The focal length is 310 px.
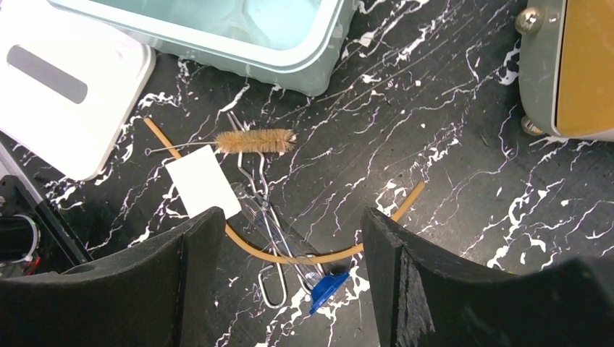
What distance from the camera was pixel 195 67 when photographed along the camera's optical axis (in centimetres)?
41.1

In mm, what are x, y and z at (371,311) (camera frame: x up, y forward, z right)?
(-145, 336, 69)

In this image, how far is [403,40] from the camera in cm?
35.6

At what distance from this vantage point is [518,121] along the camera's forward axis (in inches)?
12.70

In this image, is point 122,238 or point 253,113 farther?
point 122,238

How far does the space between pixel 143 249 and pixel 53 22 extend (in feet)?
1.794

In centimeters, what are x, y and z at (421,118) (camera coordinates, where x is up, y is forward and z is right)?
(6.4, 34.4, 12.5)

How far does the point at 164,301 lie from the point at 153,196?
0.359 metres

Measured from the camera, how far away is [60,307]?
5.0cm

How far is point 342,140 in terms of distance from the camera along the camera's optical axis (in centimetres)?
36.0

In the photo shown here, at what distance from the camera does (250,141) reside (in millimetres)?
362

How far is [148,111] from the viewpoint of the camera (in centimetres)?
42.1

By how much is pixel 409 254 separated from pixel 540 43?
0.928 ft

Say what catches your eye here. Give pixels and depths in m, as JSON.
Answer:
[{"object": "brown brush", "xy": [255, 140], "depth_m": 0.360}]

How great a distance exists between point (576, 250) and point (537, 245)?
3.3cm

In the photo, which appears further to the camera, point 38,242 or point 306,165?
point 38,242

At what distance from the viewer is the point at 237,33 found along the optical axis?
398 mm

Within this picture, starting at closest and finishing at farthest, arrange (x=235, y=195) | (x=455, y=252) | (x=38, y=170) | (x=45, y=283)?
(x=45, y=283)
(x=455, y=252)
(x=235, y=195)
(x=38, y=170)
